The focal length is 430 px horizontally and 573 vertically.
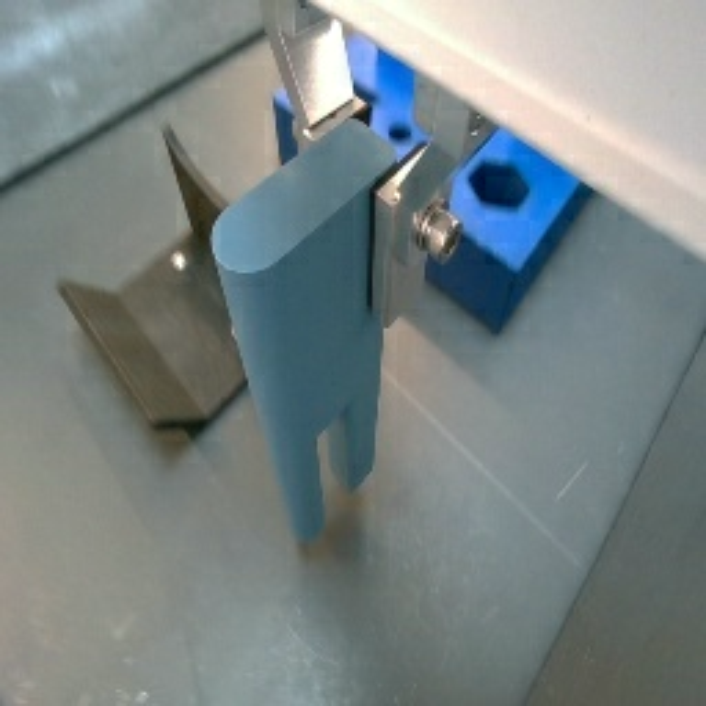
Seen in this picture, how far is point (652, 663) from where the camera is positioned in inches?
7.05

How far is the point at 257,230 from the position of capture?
0.362 ft

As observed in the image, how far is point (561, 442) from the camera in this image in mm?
265

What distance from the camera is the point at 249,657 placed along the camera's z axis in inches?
8.56

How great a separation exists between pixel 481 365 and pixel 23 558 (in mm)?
291

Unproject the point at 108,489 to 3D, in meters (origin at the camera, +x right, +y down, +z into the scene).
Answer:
(-0.143, 0.062, 0.260)

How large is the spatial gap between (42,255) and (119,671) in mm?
265

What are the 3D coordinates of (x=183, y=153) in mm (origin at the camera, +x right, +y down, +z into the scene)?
(-113, -105, 300)

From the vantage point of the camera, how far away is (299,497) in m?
0.192

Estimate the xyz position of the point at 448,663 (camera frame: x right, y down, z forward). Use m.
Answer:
(0.052, 0.117, 0.214)

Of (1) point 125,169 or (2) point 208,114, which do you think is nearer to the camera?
(1) point 125,169

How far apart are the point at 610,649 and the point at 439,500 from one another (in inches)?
3.72

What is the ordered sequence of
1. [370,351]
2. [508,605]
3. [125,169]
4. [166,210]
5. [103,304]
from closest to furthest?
[370,351]
[508,605]
[103,304]
[166,210]
[125,169]

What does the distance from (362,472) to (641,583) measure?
0.460ft

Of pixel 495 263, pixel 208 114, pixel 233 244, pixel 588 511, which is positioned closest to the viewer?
pixel 233 244

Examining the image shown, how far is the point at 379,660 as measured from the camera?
215 mm

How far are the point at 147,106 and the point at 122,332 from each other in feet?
0.829

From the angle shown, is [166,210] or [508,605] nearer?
[508,605]

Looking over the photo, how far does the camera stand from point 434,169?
0.365 feet

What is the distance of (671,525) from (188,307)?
309 mm

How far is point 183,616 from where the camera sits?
8.93 inches

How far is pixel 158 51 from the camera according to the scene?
0.450 metres

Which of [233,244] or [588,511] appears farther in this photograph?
[588,511]
